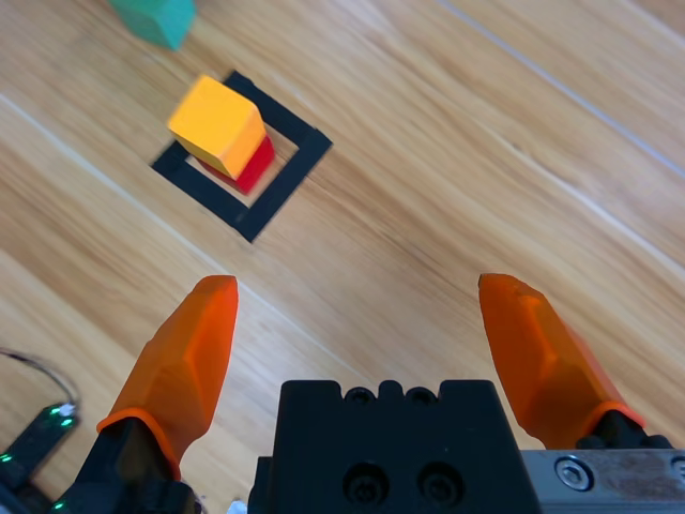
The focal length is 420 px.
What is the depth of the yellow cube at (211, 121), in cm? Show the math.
Physical size ≈ 5.2 cm
Opposite edges: (182, 102), (255, 150)
Size in pixels = √((255 - 182)² + (150 - 102)²) = 87 px
Distance from the camera = focal length × physical size / size in pixels = 420 × 5.2 / 87 = 25.1 cm
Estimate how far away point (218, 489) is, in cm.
30.0
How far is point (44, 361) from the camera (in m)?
0.306
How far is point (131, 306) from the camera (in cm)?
31.3
